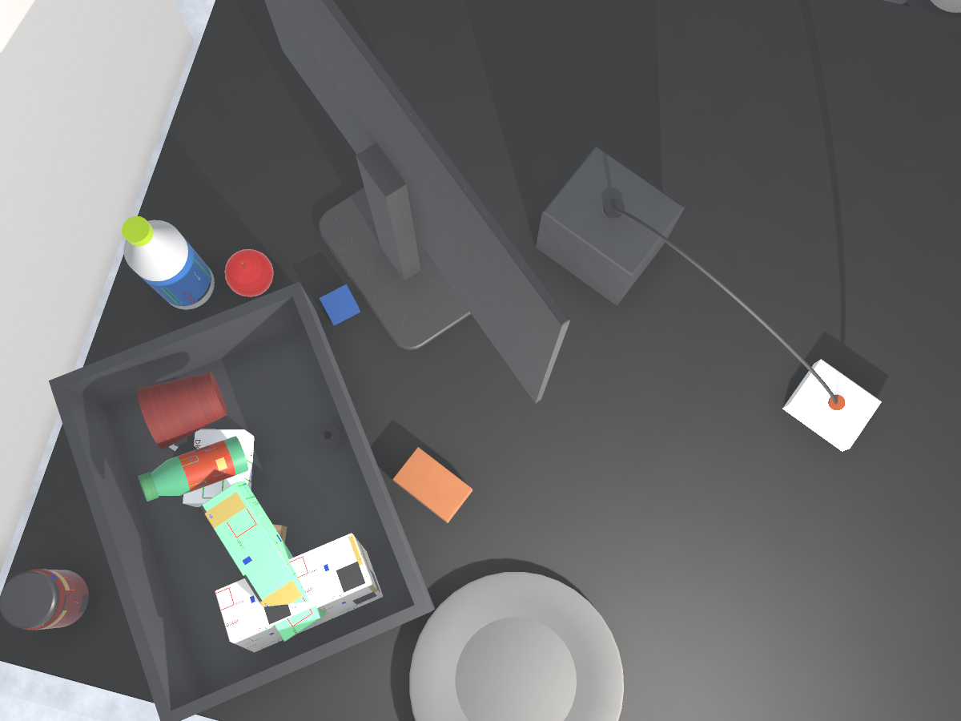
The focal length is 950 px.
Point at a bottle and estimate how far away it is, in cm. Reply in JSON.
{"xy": [166, 262], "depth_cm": 107.7}
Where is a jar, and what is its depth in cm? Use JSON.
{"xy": [44, 599], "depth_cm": 104.1}
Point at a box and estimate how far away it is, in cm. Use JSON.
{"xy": [259, 553], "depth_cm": 104.1}
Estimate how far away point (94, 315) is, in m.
1.835
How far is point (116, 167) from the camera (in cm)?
177.7
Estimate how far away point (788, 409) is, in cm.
117.9
